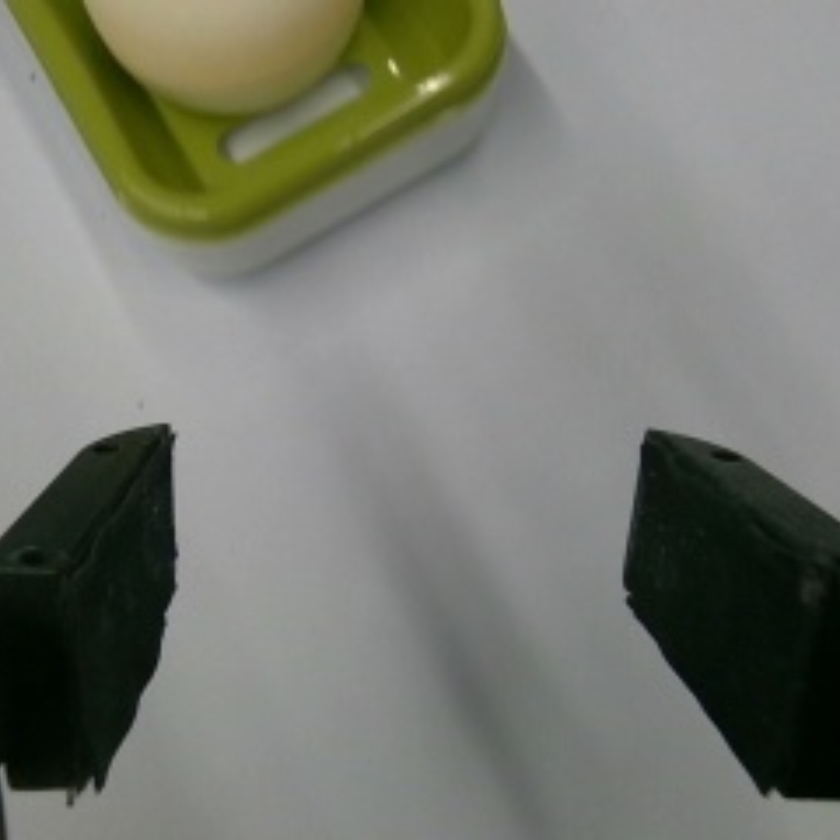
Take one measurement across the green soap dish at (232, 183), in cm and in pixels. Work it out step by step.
Actual span ≈ 8.7 cm
Edges: (78, 136), (474, 136)
Apparent span = 474 − 78 = 396 px
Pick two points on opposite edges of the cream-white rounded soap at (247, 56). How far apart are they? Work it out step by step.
Actual span ≈ 4.8 cm
Edges: (117, 56), (337, 56)
Apparent span = 337 − 117 = 220 px
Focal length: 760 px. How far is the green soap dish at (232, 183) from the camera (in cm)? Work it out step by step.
Distance = focal length × actual span ÷ apparent span = 760 × 8.7 ÷ 396 = 16.7 cm
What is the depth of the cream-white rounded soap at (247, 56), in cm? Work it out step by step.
Distance = focal length × actual span ÷ apparent span = 760 × 4.8 ÷ 220 = 16.6 cm
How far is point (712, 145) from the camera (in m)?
0.19
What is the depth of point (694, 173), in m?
0.19
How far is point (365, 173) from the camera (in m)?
0.16
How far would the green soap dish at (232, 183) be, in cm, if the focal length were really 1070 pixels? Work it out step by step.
Distance = focal length × actual span ÷ apparent span = 1070 × 8.7 ÷ 396 = 23.5 cm
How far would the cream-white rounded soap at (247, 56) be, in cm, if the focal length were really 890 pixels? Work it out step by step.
Distance = focal length × actual span ÷ apparent span = 890 × 4.8 ÷ 220 = 19.4 cm
